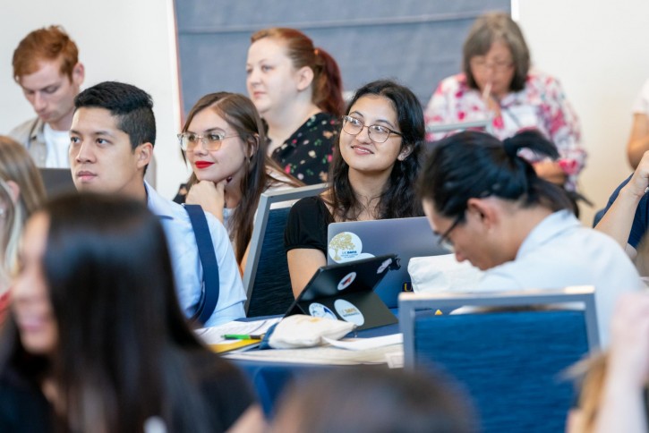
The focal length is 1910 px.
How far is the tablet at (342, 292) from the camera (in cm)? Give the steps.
Opposite edges: (285, 316), (398, 259)
True span ≈ 33.2 cm
Span in pixels = √((398 - 285)² + (316 - 259)²) = 127 px
Distance from the camera = focal length · true span / span in pixels = 1910 · 33.2 / 127 = 499.3 cm
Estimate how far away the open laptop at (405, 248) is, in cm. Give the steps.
Opposite edges: (327, 253), (447, 253)
True span ≈ 35.1 cm
Span in pixels = 447 - 327 = 120 px
Distance from the camera = focal length · true span / span in pixels = 1910 · 35.1 / 120 = 558.7 cm
